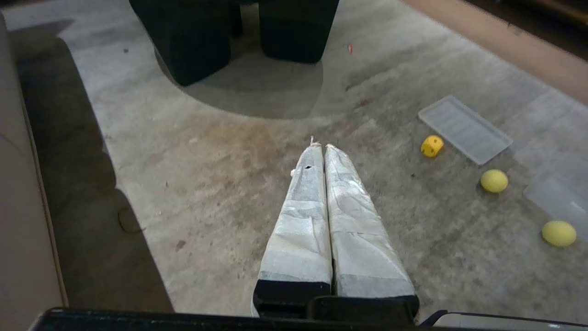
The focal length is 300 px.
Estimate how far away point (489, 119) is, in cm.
105.3
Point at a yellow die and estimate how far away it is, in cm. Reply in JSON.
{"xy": [432, 145], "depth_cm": 90.7}
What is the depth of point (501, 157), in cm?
95.4
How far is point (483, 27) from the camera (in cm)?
143.1
